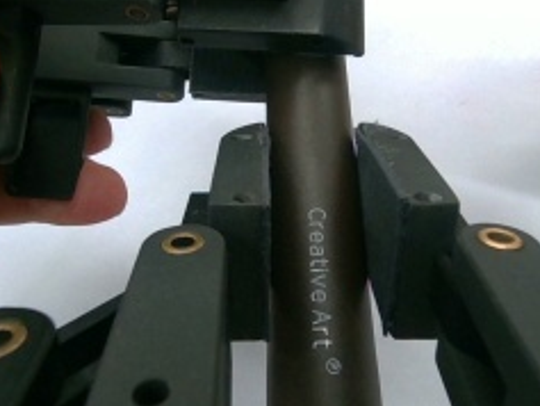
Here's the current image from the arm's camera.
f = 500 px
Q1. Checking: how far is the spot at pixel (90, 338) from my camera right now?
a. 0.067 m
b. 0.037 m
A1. a. 0.067 m

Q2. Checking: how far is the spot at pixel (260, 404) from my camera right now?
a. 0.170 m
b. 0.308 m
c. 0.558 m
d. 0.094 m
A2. a. 0.170 m

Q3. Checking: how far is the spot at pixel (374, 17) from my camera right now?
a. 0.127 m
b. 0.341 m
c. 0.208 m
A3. b. 0.341 m

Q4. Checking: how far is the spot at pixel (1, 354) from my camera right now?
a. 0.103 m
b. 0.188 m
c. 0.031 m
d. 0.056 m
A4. d. 0.056 m

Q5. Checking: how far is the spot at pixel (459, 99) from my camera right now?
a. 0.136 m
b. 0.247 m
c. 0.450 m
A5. b. 0.247 m

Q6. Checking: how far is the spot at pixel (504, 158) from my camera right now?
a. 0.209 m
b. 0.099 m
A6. a. 0.209 m

